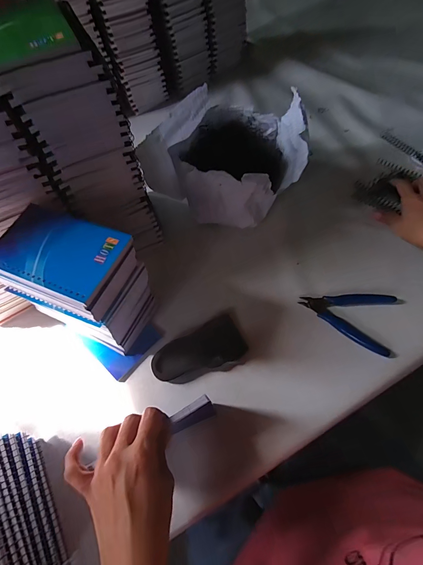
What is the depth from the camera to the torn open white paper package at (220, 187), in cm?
48.6
